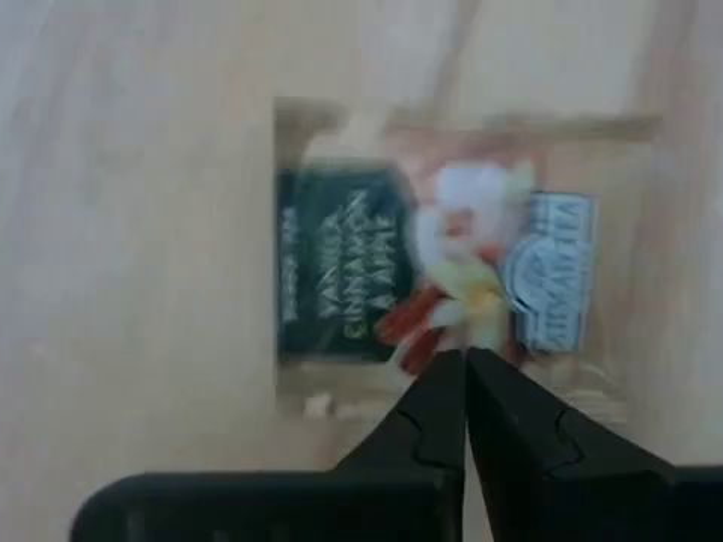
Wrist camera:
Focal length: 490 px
Operator: From this vantage point, how far off is point (315, 104), in cm? No need to be exact.
Robot: 12 centimeters
Operator: From this vantage point, how far off is the beige tea sachet seen at (440, 279), in cm? No need to be exact.
Robot: 11 centimeters
Operator: From this vantage point, how far off is point (699, 88), in cm? No need to be exact.
Robot: 12 centimeters
Operator: From this vantage point, how far off is point (454, 331), in cm? No need to be exact.
Robot: 11 centimeters
Operator: From this vantage point, how far off is point (9, 175), in cm? No need to be exact.
Robot: 13 centimeters
Operator: From this vantage point, how far off is point (433, 148), in cm? No need to be exact.
Robot: 12 centimeters
Operator: Measure how far the beige tea sachet seen at (440, 279) and point (246, 461) are from each other. (Unit: cm) No need to be exact.
Robot: 6 centimeters
Operator: Estimate the distance between the camera and point (246, 461). (Unit: cm) No need to be exact.
Robot: 11 centimeters
